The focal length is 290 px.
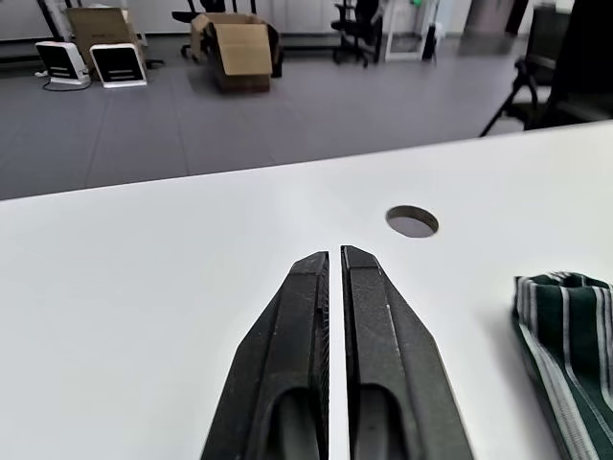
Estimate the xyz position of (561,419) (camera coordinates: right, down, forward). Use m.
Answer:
(0.146, 0.102, 0.168)

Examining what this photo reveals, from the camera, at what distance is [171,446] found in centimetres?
16.4

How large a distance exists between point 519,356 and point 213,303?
0.23 meters

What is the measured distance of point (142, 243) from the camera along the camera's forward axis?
0.27 metres

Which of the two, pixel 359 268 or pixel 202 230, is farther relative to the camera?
pixel 202 230

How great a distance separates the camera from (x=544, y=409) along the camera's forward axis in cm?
18.0

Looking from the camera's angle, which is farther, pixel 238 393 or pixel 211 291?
pixel 211 291

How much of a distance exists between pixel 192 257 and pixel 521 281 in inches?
10.63

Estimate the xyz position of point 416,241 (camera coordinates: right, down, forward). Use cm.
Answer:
(10.4, -0.4, 29.6)

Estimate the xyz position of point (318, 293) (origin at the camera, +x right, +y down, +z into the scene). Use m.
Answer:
(0.001, 0.012, 0.071)

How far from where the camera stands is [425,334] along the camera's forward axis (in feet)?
0.20

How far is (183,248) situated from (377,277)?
242mm

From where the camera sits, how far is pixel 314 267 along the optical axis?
7.9cm

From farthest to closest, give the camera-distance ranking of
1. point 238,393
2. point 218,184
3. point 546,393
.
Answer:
point 218,184
point 546,393
point 238,393

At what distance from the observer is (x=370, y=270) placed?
76 mm

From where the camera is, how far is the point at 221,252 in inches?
10.64

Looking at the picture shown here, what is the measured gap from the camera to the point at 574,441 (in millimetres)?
158

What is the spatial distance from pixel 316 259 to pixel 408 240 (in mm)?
234

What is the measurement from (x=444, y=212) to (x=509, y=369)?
0.592 ft

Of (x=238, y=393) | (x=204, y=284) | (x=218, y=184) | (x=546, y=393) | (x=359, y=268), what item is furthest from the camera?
(x=218, y=184)

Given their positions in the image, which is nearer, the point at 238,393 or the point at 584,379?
the point at 238,393

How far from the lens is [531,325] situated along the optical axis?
207 millimetres
